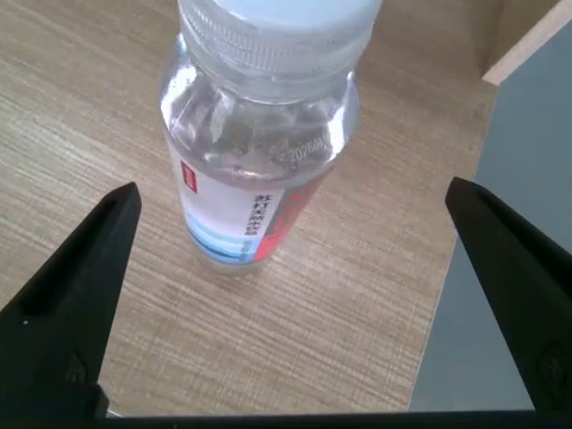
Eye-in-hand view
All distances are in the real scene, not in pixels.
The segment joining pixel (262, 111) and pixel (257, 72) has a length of 0.013 m.
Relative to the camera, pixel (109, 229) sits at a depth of 0.094 m.
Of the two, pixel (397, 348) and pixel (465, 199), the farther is pixel (397, 348).
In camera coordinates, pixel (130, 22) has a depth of 0.276 m.
